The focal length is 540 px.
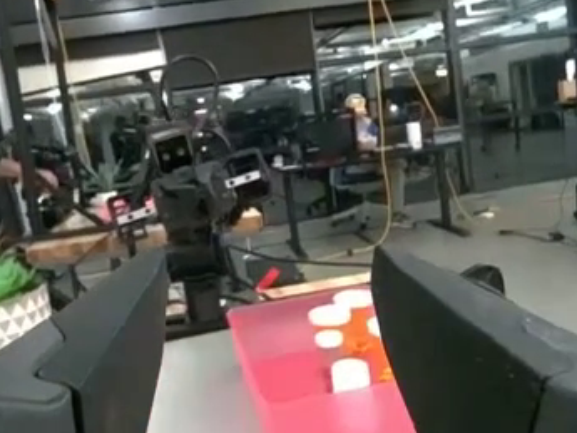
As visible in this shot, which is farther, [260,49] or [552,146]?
[552,146]

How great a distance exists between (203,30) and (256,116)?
0.812m

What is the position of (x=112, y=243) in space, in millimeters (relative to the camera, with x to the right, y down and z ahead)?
(-559, 85, 1686)

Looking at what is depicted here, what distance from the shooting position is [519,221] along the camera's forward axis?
4.384 metres

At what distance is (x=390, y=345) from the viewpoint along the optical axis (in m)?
0.101

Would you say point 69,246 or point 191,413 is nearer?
point 191,413

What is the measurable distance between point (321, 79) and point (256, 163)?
4042 mm

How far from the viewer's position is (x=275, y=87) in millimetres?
4424

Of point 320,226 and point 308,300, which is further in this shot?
point 320,226

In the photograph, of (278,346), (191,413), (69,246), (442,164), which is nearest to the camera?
(191,413)

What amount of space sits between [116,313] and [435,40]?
16.512 feet

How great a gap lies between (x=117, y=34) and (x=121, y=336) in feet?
14.724

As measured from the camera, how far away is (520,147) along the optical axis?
499.7 cm

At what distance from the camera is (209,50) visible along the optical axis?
428.3 cm

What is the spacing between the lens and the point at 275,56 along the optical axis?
4.394 m

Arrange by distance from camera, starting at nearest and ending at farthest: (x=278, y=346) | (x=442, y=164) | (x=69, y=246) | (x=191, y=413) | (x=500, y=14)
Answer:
(x=191, y=413)
(x=278, y=346)
(x=69, y=246)
(x=442, y=164)
(x=500, y=14)

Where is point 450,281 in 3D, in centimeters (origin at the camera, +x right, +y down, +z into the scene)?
(2.5, 1.0, 9.0)

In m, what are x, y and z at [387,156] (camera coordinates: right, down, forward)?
(0.691, -0.435, 3.959)

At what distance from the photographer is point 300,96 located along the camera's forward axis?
4473 millimetres

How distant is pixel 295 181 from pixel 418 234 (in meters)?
1.064

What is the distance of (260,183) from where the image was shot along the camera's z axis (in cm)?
62.9

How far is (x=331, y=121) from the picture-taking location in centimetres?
388.0
